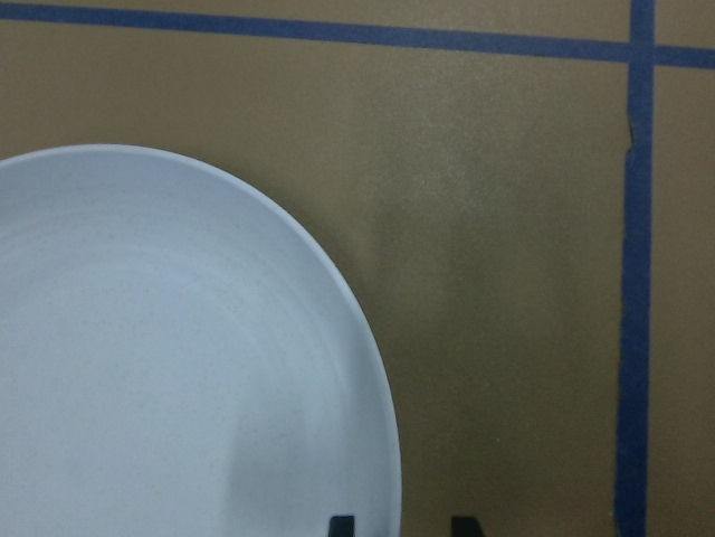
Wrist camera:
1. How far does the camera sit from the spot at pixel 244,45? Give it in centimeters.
23.3 centimeters
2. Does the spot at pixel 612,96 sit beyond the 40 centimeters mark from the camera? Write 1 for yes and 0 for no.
0
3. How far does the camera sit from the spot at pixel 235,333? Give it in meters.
0.191 meters
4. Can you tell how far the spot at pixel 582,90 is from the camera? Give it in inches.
8.3 inches
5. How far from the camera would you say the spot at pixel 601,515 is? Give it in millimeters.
168 millimeters
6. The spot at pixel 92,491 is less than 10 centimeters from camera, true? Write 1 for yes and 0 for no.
0
